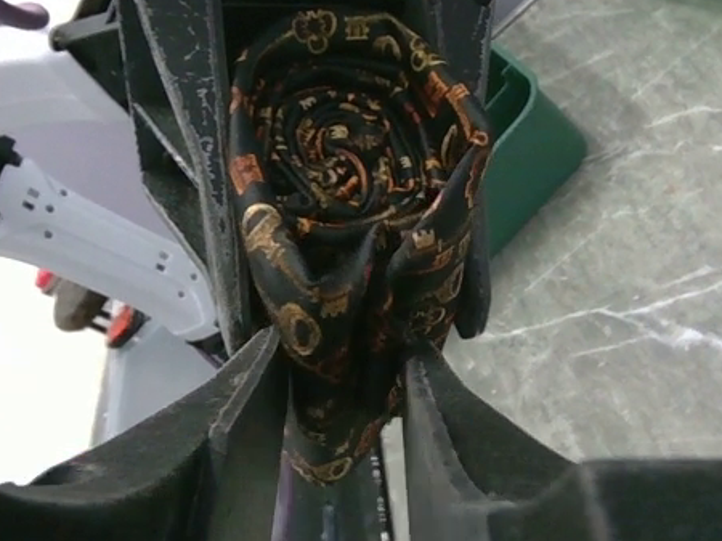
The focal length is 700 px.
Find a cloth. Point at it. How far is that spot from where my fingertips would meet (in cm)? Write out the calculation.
Where the fingertips would meet: at (343, 343), depth ≈ 14.9 cm
Cloth: at (360, 129), depth ≈ 14.6 cm
Ahead = object depth − fingertip depth = 14.6 − 14.9 = -0.3 cm
Right of the fingertips ≈ 0.4 cm
Down from the fingertips ≈ -4.5 cm
Total distance = √(ahead² + right² + down²) = √((-0.3)² + 0.4² + (-4.5)²) = 4.5 cm
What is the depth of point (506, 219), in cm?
55.2
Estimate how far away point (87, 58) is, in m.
0.301
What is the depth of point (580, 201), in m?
0.537
